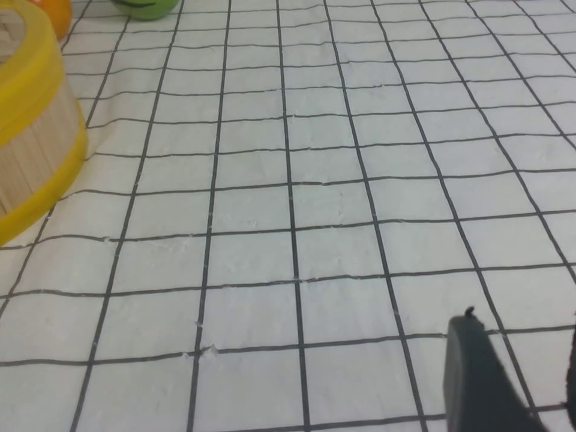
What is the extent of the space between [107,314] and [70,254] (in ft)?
0.176

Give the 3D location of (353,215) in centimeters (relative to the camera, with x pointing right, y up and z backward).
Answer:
(3.9, 0.1, -32.6)

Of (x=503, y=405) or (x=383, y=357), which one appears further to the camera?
(x=383, y=357)

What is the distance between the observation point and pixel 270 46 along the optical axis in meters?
0.491

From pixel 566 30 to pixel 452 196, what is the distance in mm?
256

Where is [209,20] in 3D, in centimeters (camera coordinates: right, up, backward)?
(-7.7, 19.2, -54.0)

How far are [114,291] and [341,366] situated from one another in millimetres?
128

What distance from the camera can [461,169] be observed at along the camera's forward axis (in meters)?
0.350

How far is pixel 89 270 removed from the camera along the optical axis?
0.307 m

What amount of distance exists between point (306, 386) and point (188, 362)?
0.189 feet

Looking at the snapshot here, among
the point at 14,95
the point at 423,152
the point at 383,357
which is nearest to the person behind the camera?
the point at 383,357

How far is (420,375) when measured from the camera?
0.808 ft

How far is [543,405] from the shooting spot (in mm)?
232

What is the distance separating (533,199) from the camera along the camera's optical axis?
1.073ft

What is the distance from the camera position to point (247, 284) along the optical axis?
0.292 meters

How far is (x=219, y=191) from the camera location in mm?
350

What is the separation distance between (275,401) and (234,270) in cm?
8.2

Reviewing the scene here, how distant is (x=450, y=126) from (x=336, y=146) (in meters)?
0.085

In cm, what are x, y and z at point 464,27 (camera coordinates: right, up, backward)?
(16.1, 17.2, -49.5)

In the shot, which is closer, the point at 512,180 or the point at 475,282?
the point at 475,282

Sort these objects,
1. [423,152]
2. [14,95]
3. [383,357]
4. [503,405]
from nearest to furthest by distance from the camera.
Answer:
1. [503,405]
2. [383,357]
3. [14,95]
4. [423,152]

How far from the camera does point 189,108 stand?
42.3cm

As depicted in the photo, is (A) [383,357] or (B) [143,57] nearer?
(A) [383,357]
